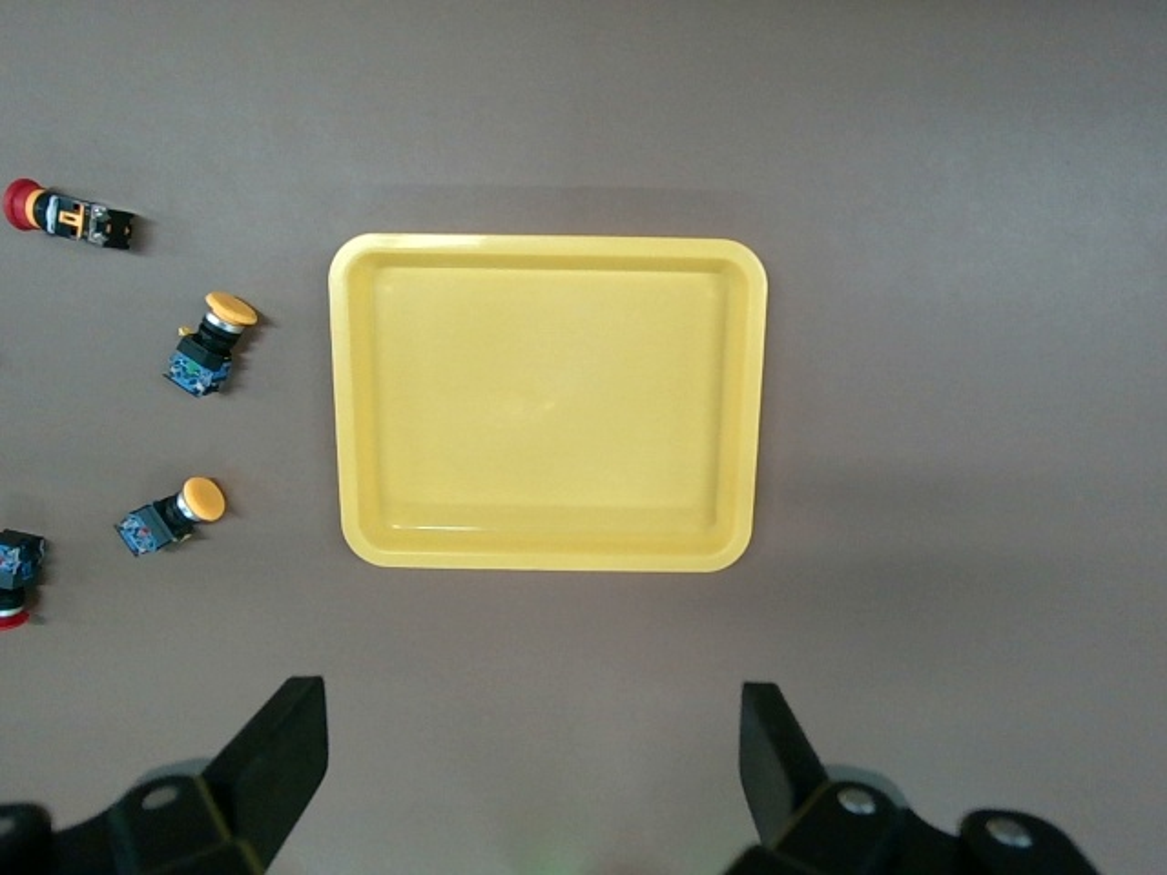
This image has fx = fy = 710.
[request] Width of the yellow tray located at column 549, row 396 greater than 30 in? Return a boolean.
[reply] false
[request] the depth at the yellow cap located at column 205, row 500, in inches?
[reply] It's 22.9 in away.
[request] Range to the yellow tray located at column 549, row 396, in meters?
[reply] 0.582 m.
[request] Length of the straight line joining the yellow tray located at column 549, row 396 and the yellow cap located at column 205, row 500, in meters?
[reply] About 0.299 m, straight-line.
